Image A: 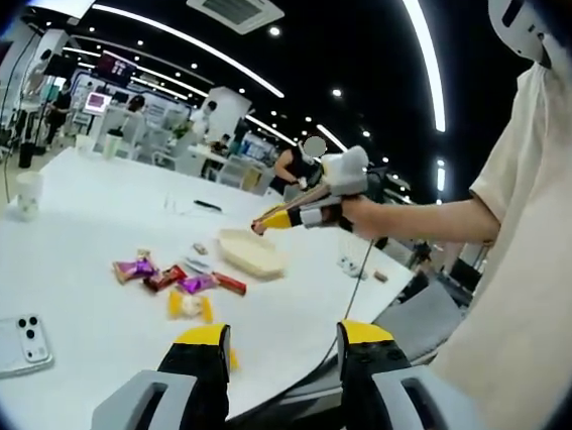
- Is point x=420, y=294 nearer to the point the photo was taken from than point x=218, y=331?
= Nope
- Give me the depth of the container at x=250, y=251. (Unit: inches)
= 23.8
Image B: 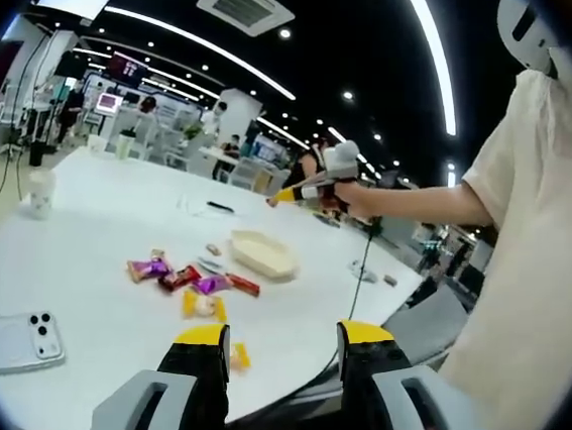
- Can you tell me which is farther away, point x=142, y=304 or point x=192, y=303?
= point x=192, y=303
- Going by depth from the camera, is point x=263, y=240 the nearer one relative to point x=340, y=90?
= Yep
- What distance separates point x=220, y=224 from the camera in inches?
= 26.4
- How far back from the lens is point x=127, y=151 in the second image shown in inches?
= 29.1
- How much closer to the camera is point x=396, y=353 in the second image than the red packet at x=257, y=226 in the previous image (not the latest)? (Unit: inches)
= 11.3
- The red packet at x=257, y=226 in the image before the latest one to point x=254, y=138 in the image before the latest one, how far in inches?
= 198.9
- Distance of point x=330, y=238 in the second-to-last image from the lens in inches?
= 52.8
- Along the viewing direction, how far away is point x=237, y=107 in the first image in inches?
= 187.2
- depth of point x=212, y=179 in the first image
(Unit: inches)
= 121.1
